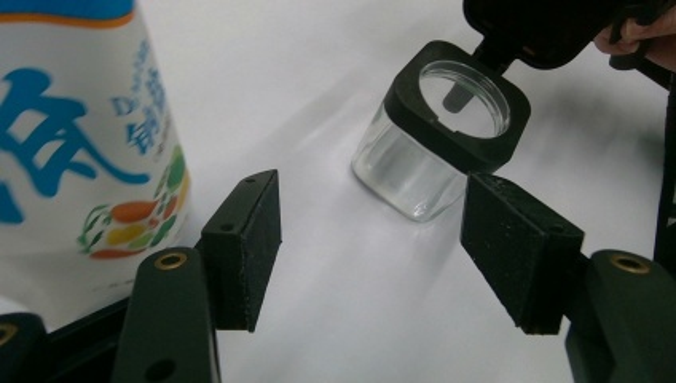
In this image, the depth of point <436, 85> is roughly 20.5 centimetres.
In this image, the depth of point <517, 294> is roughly 7.9 centimetres.
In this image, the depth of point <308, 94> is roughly 27.2 centimetres.
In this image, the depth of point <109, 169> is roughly 10.3 centimetres.
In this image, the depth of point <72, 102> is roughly 8.5 centimetres.
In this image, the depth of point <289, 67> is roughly 28.1 centimetres.
